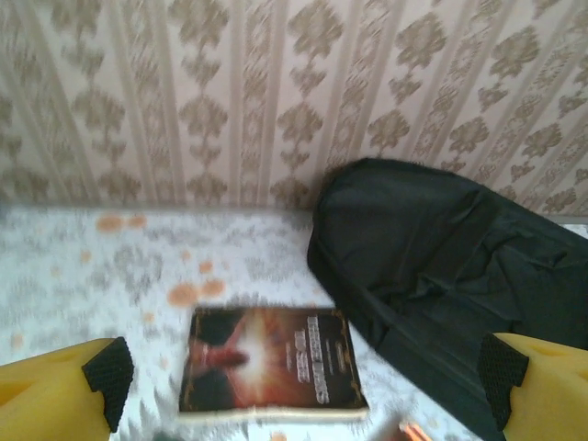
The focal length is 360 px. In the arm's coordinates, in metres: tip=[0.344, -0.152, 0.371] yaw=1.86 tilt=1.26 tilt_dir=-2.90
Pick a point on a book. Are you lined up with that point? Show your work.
Book: at (267, 363)
Going straight down, the gripper lands: below the picture
Error right in the picture ~ 0.008 m
Error up in the picture ~ 0.146 m
Picture right, in the arm's axes = (cos(yaw), sin(yaw)) = (cos(1.86), sin(1.86)) = (-0.285, 0.958)
Picture up, in the arm's axes = (-sin(yaw), cos(yaw)) = (-0.958, -0.285)
Move = error right * picture right + error up * picture up = 0.008 * (-0.285, 0.958) + 0.146 * (-0.958, -0.285) = (-0.142, -0.034) m
Goal = tip + move = (0.344, -0.152) + (-0.142, -0.034) = (0.202, -0.186) m
Length of the move = sqrt((-0.142)**2 + (-0.034)**2) = 0.146 m
Lined up (within 0.02 m)? 0.146 >= 0.02, so no
